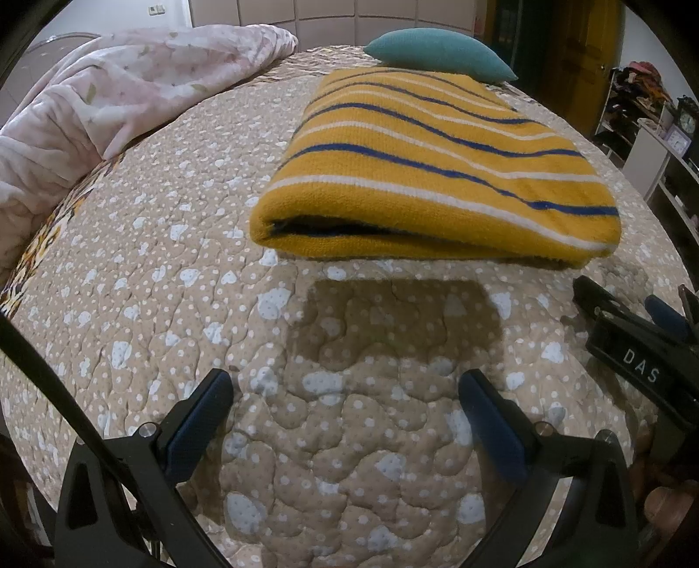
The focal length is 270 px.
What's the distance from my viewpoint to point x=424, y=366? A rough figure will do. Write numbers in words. Eleven centimetres.
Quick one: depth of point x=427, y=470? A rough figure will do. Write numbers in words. Eight centimetres.
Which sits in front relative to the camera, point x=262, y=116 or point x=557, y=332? Point x=557, y=332.
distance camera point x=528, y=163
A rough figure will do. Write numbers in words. Twelve centimetres.
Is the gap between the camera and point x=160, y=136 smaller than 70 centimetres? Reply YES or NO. YES.
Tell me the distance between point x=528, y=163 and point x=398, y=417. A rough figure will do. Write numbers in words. Sixteen centimetres.
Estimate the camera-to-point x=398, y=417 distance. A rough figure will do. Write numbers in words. Ten centimetres.
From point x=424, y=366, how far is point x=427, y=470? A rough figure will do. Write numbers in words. Four centimetres.
